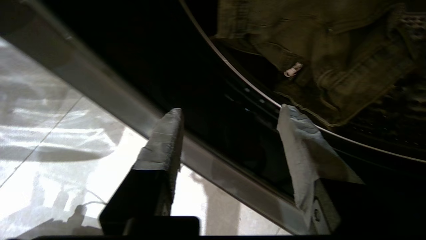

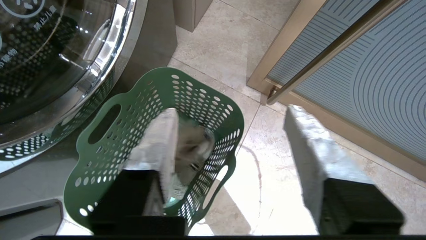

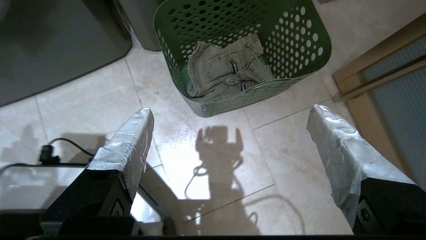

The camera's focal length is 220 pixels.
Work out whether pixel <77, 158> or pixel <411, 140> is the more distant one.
Pixel <77, 158>.
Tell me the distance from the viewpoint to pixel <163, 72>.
31.6in.
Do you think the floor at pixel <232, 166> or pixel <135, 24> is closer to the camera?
Pixel <135, 24>.
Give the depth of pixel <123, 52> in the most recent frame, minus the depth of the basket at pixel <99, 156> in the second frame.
9.9in.
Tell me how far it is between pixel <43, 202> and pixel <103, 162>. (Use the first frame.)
6.9in.
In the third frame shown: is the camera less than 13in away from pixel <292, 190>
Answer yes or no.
No.
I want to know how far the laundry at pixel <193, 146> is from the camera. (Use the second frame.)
28.0in.
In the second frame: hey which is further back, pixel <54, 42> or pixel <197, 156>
Pixel <197, 156>.
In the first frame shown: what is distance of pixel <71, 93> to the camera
23.7in.
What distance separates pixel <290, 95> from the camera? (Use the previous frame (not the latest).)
30.3in.
